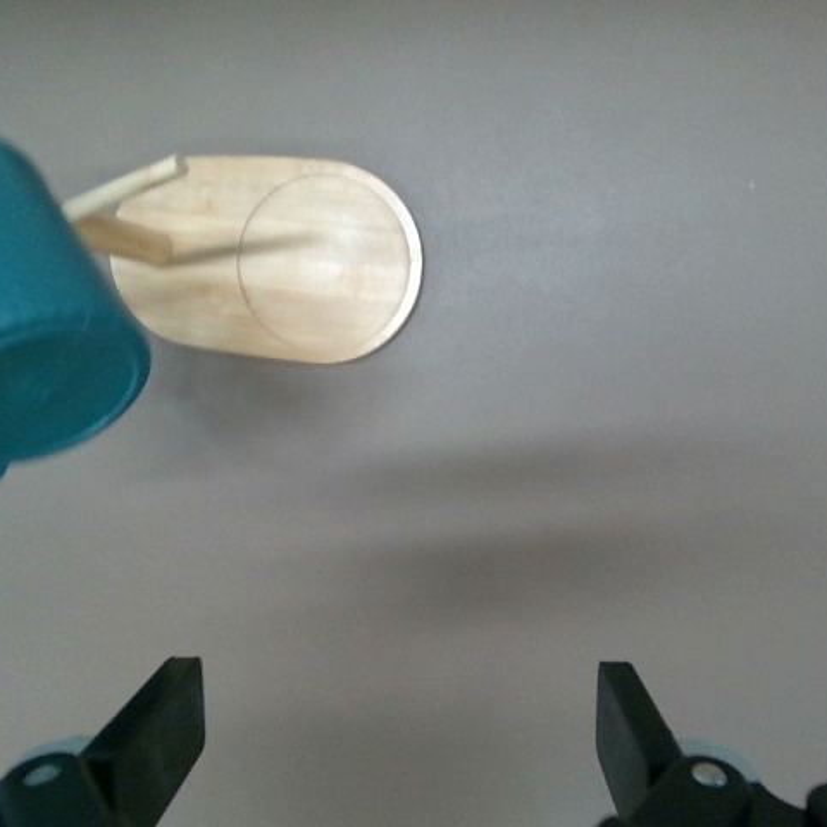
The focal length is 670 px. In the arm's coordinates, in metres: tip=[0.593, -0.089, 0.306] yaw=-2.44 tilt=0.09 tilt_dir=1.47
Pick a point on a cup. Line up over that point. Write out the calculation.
Cup: at (0, 302)
Spot straight below the gripper: (457, 444)
Gap right in the image ~ -0.125 m
Gap up in the image ~ 0.094 m
Image right, in the arm's axes = (cos(yaw), sin(yaw)) = (cos(-2.44), sin(-2.44)) = (-0.764, -0.645)
Image up, in the arm's axes = (-sin(yaw), cos(yaw)) = (0.645, -0.764)
Move = gap right * image right + gap up * image up = -0.125 * (-0.764, -0.645) + 0.094 * (0.645, -0.764) = (0.156, 0.009) m
New position = tip + move = (0.593, -0.089) + (0.156, 0.009) = (0.749, -0.080) m
Distance to move = sqrt(0.156**2 + 0.009**2) = 0.156 m
Lined up before moving (within 0.02 m)? 0.156 >= 0.02, so no
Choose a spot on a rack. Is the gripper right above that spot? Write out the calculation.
Rack: at (278, 257)
Spot straight below the gripper: (457, 444)
Gap right in the image ~ -0.120 m
Gap up in the image ~ 0.130 m
Image right, in the arm's axes = (cos(yaw), sin(yaw)) = (cos(-2.44), sin(-2.44)) = (-0.764, -0.645)
Image up, in the arm's axes = (-sin(yaw), cos(yaw)) = (0.645, -0.764)
Move = gap right * image right + gap up * image up = -0.120 * (-0.764, -0.645) + 0.130 * (0.645, -0.764) = (0.176, -0.022) m
New position = tip + move = (0.593, -0.089) + (0.176, -0.022) = (0.769, -0.111) m
Distance to move = sqrt(0.176**2 + (-0.022)**2) = 0.177 m
Lined up (within 0.02 m)? 0.177 >= 0.02, so no
